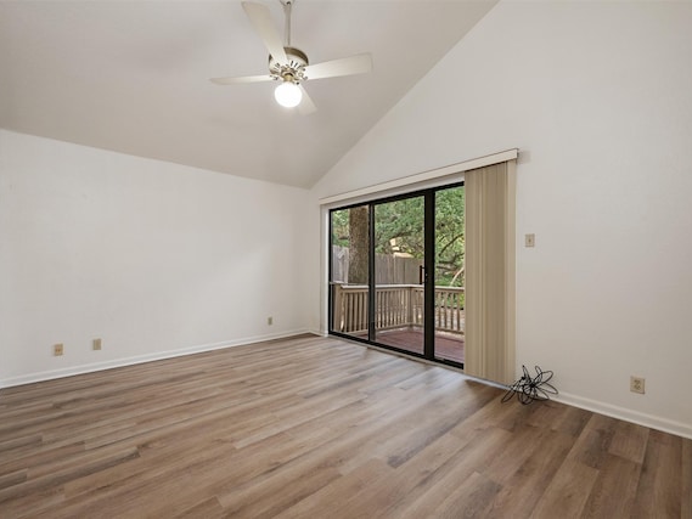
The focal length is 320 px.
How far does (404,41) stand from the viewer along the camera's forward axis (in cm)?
312

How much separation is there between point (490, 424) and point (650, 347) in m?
1.26

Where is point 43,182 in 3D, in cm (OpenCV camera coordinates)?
(-296, -75, 292)

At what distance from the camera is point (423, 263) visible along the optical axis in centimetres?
375

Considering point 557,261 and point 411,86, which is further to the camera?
point 411,86

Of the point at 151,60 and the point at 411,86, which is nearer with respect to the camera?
the point at 151,60

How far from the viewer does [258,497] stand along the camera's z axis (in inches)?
60.1

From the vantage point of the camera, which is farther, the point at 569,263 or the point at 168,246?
the point at 168,246

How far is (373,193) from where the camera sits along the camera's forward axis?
4185 mm

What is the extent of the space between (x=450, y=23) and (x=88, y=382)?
16.0 ft

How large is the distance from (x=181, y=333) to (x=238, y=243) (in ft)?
4.53

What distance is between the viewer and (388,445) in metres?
2.01

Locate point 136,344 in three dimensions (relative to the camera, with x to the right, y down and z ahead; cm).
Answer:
(-239, 97, 346)

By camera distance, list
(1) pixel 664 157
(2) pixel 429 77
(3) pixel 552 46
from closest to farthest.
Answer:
(1) pixel 664 157, (3) pixel 552 46, (2) pixel 429 77

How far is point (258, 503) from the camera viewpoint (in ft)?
4.88

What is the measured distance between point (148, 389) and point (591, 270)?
387 cm

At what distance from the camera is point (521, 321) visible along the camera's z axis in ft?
9.59

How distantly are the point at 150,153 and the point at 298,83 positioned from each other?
236cm

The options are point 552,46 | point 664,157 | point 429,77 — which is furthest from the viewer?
point 429,77

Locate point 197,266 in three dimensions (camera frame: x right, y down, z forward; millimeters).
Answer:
(-1922, 94, 3959)

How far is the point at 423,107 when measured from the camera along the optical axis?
3.63m

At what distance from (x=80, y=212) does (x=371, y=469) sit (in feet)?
11.8

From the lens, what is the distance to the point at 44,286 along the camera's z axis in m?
2.92
